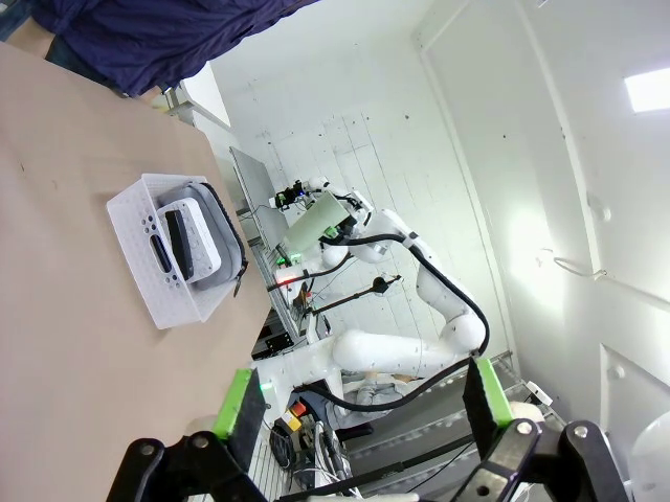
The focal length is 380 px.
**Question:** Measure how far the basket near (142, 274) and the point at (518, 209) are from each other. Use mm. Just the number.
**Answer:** 2820

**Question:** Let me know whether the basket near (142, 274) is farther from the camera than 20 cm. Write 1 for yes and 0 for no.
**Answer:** 1

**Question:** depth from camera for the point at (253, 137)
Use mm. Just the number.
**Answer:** 3330

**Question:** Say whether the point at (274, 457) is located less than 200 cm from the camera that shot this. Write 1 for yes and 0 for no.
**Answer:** 1

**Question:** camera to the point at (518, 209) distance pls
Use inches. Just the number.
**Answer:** 106.4

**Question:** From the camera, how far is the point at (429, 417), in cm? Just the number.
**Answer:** 323.5

